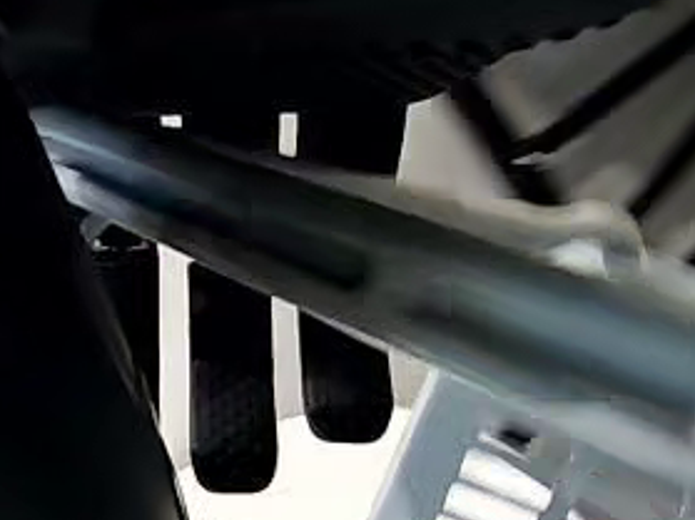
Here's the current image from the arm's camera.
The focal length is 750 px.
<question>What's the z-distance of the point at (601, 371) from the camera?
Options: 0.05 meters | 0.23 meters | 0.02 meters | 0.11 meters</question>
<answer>0.11 meters</answer>
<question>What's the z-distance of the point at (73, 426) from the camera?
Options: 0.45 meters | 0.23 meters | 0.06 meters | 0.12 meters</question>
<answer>0.06 meters</answer>
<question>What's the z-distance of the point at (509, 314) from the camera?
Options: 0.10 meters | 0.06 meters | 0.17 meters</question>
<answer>0.10 meters</answer>
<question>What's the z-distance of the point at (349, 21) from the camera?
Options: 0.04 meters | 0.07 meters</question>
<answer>0.07 meters</answer>
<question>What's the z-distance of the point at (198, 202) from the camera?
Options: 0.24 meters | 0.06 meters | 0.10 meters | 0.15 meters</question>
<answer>0.10 meters</answer>
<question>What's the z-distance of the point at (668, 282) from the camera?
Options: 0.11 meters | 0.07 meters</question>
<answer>0.11 meters</answer>
